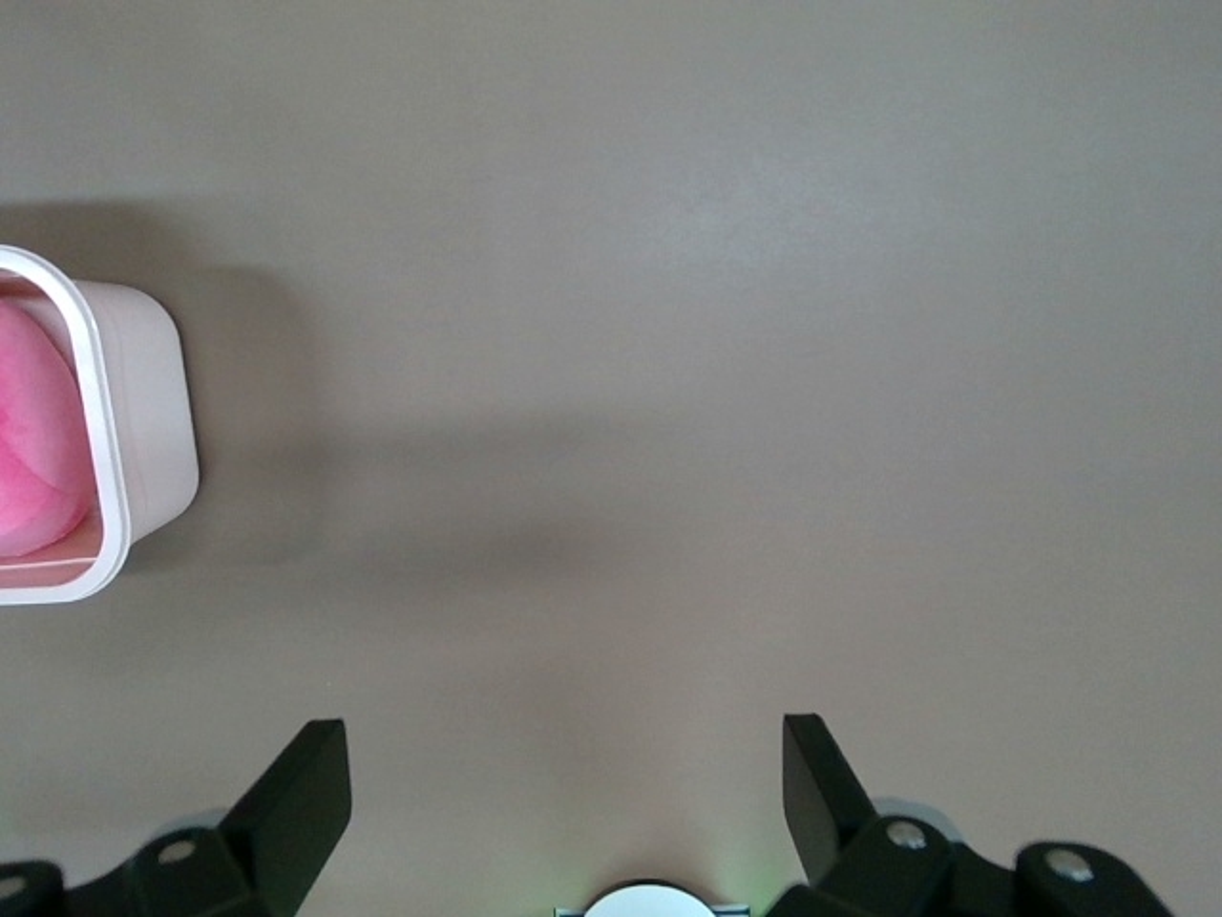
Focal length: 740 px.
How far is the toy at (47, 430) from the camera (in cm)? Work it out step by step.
Actual span ≈ 15.2 cm
Edge pixels: (47, 335), (47, 545)
Apparent span = 545 − 335 = 210 px
Depth = focal length × actual span / apparent span = 740 × 15.2 / 210 = 53.6 cm
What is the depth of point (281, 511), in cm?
62.6
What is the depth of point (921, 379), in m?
0.584
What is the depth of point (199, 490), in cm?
62.3
